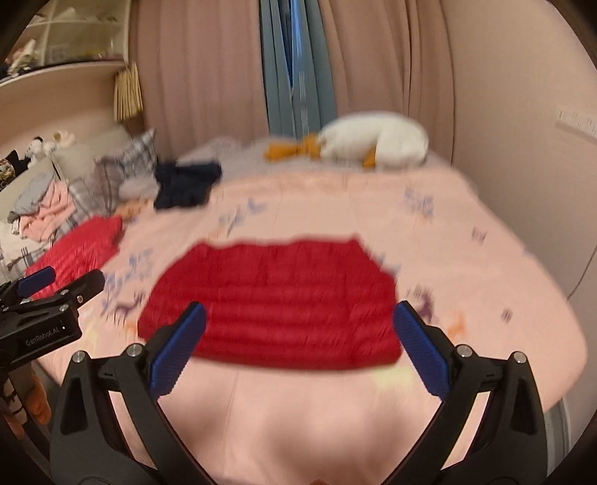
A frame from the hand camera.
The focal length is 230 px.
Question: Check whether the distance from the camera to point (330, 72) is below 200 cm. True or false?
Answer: True.

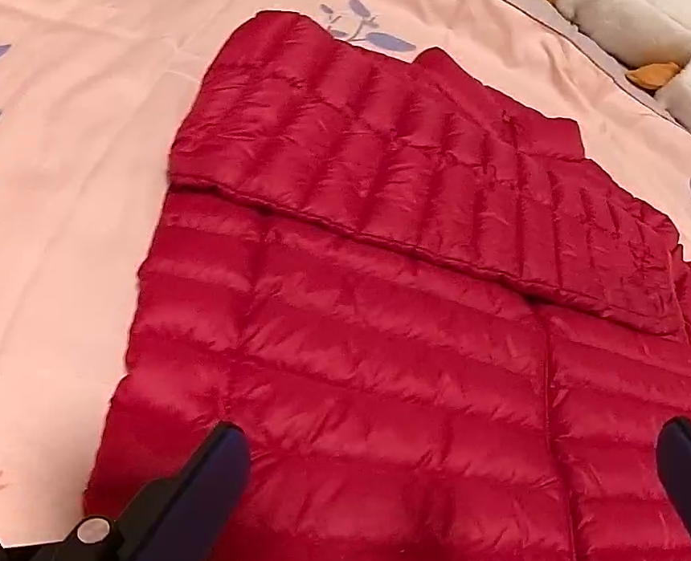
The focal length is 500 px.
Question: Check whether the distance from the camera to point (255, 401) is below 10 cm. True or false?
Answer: False.

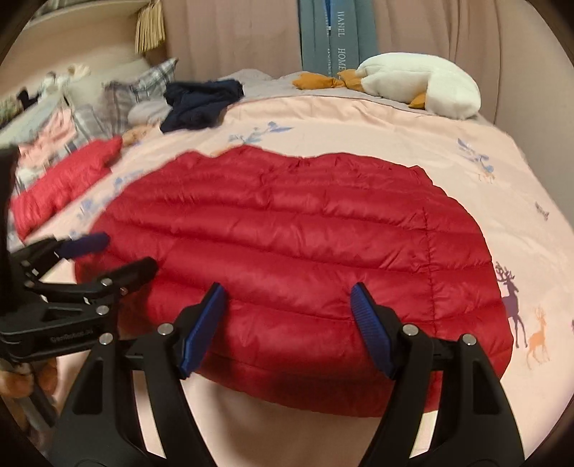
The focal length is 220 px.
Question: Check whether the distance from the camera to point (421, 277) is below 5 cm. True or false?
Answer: False.

